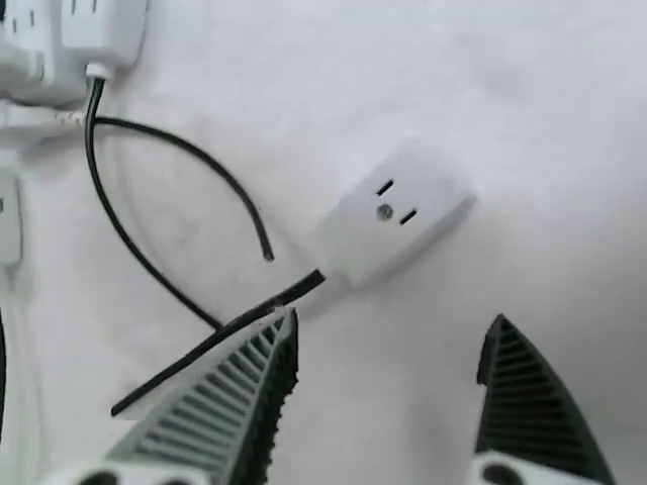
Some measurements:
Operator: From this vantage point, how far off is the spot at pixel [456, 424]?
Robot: 15.5 cm
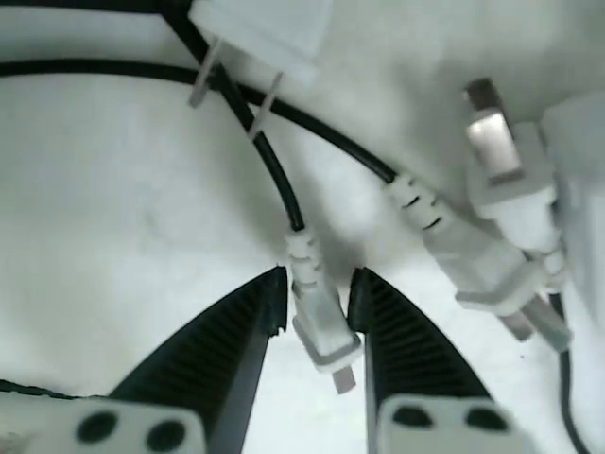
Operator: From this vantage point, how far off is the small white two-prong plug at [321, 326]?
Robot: 12.0 cm
